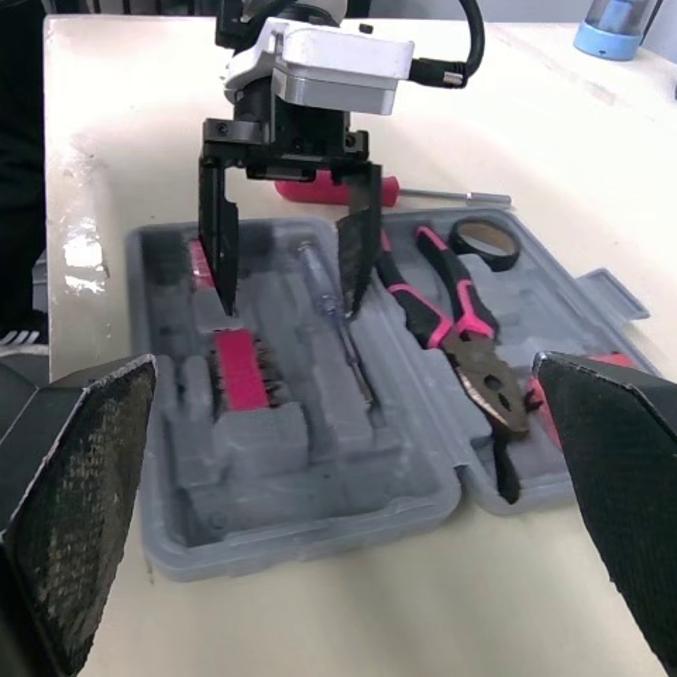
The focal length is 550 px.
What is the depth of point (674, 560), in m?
0.07
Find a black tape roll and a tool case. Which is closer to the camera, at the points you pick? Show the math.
Black tape roll: pixel (485, 239), depth ≈ 33.9 cm
Tool case: pixel (316, 476), depth ≈ 21.6 cm
Compare the depths: 21.6 < 33.9
Closer: tool case
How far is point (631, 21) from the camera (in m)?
0.66
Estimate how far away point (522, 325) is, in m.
0.29
